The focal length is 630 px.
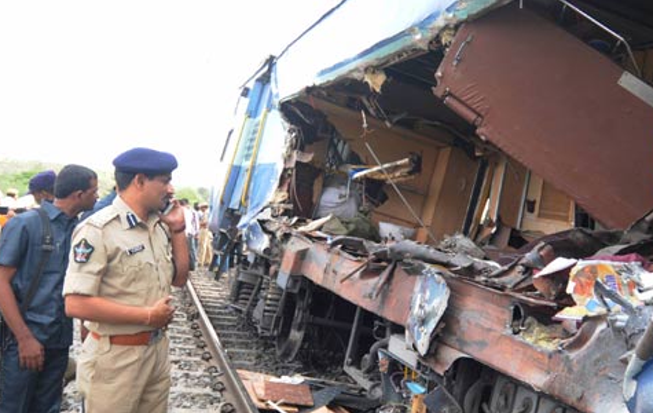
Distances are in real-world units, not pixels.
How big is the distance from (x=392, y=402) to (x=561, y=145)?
7.48 feet

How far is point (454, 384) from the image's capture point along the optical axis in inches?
120

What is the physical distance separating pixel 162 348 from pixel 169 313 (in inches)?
7.7

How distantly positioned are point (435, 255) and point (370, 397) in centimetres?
207

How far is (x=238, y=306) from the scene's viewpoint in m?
9.56

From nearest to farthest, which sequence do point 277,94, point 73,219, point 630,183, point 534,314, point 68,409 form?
point 534,314 < point 630,183 < point 73,219 < point 68,409 < point 277,94

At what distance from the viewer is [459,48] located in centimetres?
320

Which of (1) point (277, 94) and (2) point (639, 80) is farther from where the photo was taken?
(1) point (277, 94)

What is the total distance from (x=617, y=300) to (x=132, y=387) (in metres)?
2.18

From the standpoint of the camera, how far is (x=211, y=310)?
9.49 meters

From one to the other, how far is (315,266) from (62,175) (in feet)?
6.74

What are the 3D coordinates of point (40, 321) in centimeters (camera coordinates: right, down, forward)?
(-156, 64, 368)

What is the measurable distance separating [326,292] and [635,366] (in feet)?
16.9

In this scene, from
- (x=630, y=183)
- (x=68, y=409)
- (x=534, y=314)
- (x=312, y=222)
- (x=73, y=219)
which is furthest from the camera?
(x=312, y=222)

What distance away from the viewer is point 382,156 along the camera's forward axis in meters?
6.54

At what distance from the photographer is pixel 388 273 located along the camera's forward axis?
11.9ft

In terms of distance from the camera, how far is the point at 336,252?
4684 mm

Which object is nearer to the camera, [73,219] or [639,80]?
[639,80]

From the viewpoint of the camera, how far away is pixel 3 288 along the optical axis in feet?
11.6

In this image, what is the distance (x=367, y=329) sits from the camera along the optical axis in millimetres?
6655

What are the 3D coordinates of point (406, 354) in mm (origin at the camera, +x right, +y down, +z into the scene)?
(456, 827, 3481)

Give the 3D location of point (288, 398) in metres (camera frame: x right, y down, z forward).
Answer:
(-0.28, 1.50, 4.96)

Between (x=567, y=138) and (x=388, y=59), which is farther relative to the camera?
(x=388, y=59)
